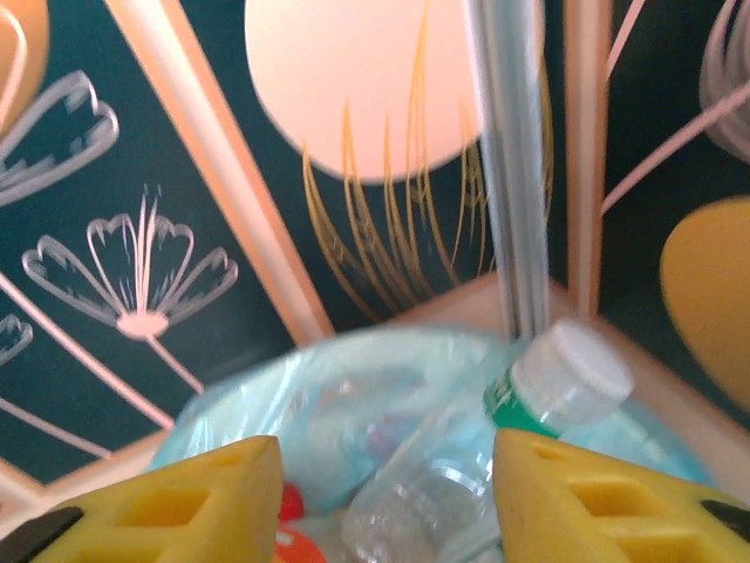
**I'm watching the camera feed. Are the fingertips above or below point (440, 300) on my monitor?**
Below

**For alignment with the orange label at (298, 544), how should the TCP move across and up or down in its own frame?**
Left: 0.040 m; down: 0.144 m

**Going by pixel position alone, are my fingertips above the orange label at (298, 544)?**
Yes

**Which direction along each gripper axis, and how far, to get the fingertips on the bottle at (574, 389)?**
Right: 0.073 m; down: 0.040 m; forward: 0.070 m

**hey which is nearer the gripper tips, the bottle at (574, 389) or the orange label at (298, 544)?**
The bottle

